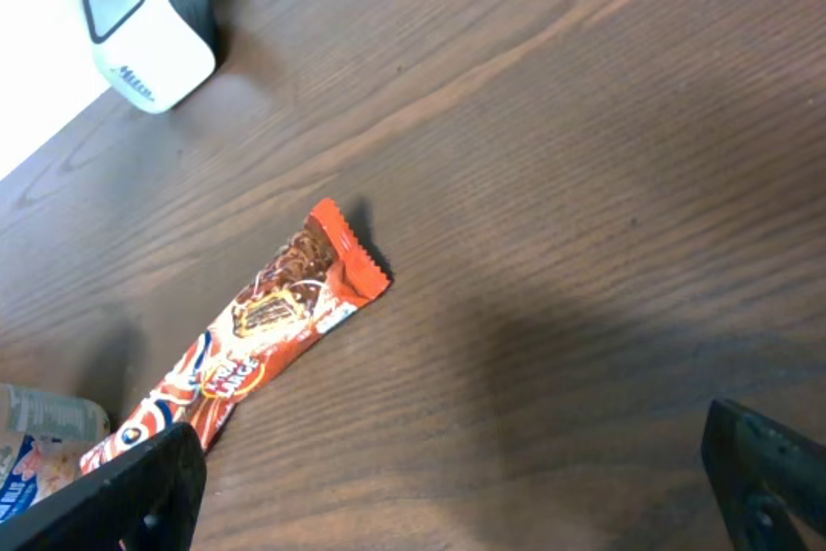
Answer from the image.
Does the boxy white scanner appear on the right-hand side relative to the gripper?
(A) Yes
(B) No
(B)
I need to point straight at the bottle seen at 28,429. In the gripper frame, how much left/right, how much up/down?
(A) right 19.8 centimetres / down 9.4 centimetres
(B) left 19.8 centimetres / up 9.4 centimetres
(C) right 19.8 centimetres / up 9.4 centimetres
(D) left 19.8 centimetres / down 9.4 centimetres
(D)
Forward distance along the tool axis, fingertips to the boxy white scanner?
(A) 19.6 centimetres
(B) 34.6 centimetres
(B)
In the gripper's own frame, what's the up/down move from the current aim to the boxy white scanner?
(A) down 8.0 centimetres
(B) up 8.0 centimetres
(B)
